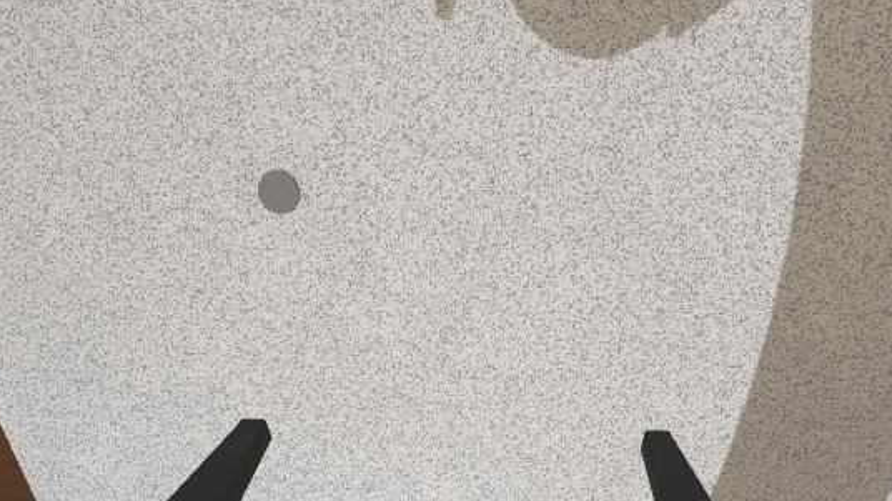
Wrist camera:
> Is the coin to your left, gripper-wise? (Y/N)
Y
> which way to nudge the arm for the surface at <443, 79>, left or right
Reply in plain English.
Looks like left.
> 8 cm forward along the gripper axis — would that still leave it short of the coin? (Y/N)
Y
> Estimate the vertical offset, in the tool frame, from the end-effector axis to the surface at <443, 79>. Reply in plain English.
The surface at <443, 79> is 4.5 cm up.
